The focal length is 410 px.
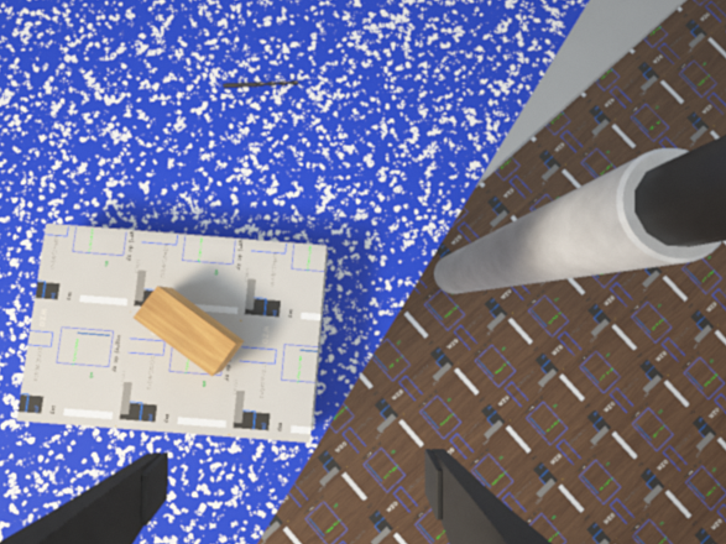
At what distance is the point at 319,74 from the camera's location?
0.338m

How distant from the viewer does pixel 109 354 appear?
28.2 cm

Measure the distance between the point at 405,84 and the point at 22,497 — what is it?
16.95 inches

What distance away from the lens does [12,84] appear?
0.325m

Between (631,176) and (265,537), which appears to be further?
(265,537)

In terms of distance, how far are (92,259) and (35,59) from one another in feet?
0.605

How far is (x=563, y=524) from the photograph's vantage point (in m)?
0.923

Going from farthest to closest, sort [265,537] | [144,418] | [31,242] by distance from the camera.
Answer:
[265,537], [31,242], [144,418]

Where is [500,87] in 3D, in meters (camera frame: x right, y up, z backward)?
(0.113, 0.153, -0.344)

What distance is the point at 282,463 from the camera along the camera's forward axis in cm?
31.0

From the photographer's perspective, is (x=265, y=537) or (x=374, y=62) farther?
(x=265, y=537)

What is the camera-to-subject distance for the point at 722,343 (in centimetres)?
97.6

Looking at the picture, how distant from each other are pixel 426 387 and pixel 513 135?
2.293ft

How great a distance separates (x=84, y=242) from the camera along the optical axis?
0.287 metres

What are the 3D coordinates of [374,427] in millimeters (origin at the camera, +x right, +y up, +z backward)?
(24, -344, -922)

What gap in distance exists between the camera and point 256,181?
328 mm

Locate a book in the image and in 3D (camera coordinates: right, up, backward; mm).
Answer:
(142, 372), at (-152, -69, -282)

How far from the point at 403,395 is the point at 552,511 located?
1.342ft

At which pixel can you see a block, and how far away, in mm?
[188, 329], 263 mm
